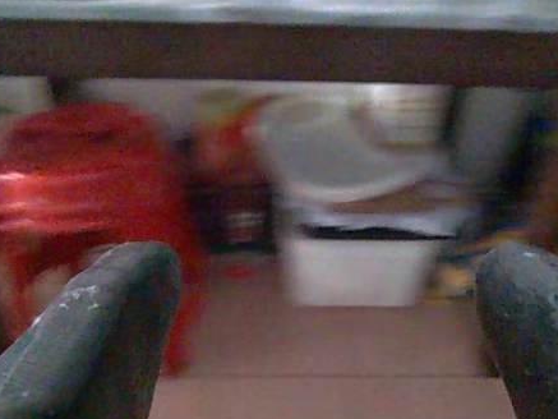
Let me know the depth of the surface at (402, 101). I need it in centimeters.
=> about 115.2 cm
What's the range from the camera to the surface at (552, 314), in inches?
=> about 2.8 in
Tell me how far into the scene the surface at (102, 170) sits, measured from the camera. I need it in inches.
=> about 32.2 in
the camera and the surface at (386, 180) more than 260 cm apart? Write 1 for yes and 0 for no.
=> 0
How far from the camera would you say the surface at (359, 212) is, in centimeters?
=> about 102.4 cm
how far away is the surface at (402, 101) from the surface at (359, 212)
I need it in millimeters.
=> about 298 mm
